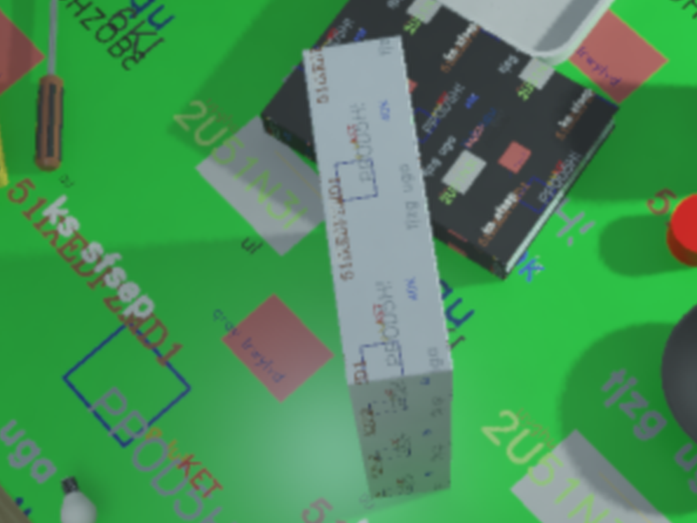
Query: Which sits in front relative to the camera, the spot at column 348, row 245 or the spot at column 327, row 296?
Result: Going with the spot at column 348, row 245.
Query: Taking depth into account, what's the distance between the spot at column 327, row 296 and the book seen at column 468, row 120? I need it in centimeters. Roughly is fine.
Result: Around 16 centimeters, point to point.
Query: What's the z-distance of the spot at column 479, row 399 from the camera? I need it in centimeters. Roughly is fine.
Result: 110 centimeters or so.
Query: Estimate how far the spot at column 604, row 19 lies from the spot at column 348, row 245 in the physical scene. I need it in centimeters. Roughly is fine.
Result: Approximately 44 centimeters.
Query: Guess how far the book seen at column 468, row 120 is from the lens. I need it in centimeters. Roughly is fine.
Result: 114 centimeters or so.
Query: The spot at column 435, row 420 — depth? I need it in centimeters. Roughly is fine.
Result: 91 centimeters or so.
